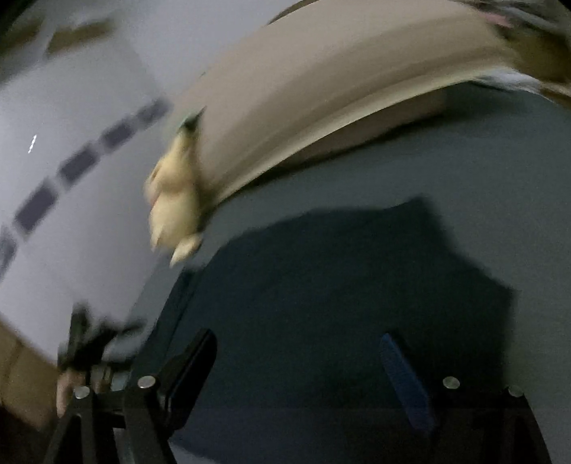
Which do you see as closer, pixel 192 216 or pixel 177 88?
pixel 192 216

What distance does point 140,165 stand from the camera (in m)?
1.44

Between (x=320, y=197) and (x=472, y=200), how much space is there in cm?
27.1

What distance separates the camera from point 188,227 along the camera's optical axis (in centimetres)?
59.4

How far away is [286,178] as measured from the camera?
2.069 feet

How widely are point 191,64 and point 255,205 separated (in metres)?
1.56

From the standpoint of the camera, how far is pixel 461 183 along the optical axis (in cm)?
27.8

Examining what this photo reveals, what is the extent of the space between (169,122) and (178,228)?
1.449 ft

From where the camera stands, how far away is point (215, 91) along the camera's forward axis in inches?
22.58

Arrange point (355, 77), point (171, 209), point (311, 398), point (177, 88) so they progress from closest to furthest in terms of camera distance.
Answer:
point (311, 398) < point (355, 77) < point (171, 209) < point (177, 88)

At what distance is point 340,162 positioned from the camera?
0.53 meters

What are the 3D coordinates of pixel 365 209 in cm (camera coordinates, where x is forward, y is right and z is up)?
(35.0, 11.6, 3.5)

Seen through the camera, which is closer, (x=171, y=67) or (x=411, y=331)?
(x=411, y=331)

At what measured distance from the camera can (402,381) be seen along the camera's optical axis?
0.255 ft

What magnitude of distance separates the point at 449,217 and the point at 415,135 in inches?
11.22

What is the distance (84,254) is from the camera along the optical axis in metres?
1.07

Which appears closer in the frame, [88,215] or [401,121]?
[401,121]

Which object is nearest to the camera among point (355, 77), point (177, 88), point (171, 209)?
point (355, 77)

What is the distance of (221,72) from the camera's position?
56.8cm

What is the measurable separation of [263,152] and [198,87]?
356 mm

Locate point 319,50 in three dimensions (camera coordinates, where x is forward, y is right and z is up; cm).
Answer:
(38.1, 6.1, 35.5)

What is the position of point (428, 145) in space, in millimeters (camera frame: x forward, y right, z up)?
(393, 265, 172)

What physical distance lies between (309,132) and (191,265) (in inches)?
15.78
